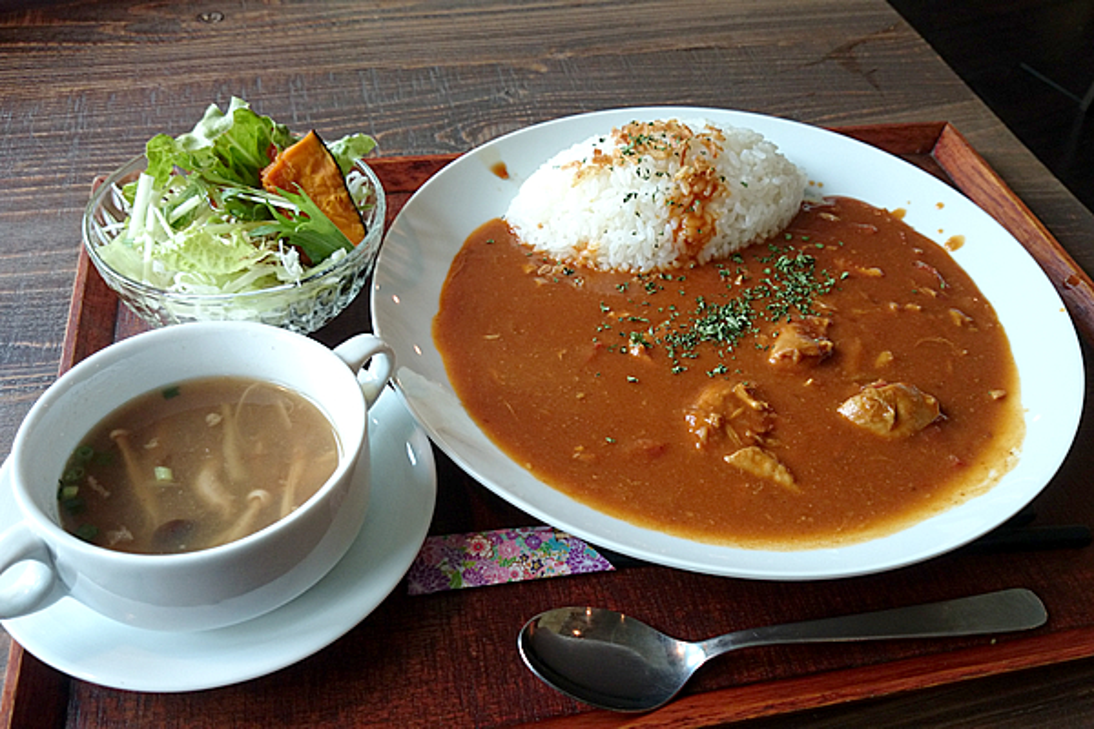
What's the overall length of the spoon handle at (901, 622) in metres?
0.117

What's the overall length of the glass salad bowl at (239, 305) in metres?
0.107

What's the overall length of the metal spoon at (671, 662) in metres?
0.170

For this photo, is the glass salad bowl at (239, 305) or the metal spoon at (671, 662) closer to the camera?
metal spoon

